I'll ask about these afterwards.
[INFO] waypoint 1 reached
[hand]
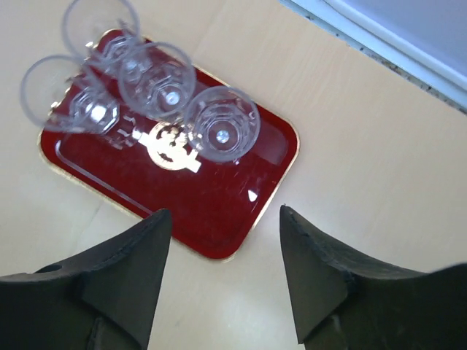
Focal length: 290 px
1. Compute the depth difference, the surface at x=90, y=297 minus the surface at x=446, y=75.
-25.0 cm
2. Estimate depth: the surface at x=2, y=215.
30.6 cm
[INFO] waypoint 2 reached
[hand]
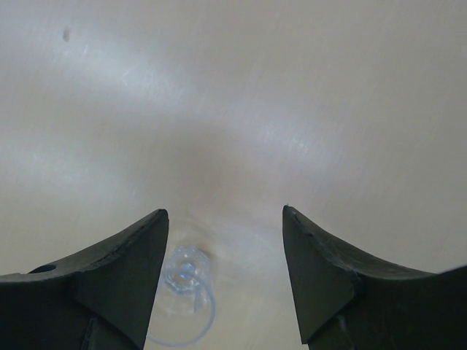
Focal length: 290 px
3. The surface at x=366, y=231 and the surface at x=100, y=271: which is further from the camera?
the surface at x=366, y=231
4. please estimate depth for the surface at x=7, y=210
27.5 cm
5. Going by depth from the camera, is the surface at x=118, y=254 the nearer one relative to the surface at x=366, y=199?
yes
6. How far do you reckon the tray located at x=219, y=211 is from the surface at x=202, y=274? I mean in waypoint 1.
7.0 cm
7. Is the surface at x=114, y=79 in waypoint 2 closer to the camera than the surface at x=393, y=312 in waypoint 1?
no
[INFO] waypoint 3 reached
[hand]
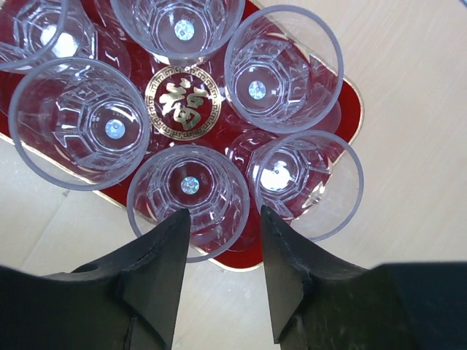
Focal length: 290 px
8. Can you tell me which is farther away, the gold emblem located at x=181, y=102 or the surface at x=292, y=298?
the gold emblem located at x=181, y=102
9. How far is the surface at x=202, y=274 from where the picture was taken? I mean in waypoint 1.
31.0 cm
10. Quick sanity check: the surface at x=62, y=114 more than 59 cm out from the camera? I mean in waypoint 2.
no
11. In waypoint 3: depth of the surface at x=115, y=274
6.6 cm
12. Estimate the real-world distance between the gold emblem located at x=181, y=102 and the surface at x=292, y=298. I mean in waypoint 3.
17.3 cm
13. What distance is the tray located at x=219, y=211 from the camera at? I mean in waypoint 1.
30.7 cm
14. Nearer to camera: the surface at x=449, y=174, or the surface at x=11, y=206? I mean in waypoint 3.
the surface at x=11, y=206
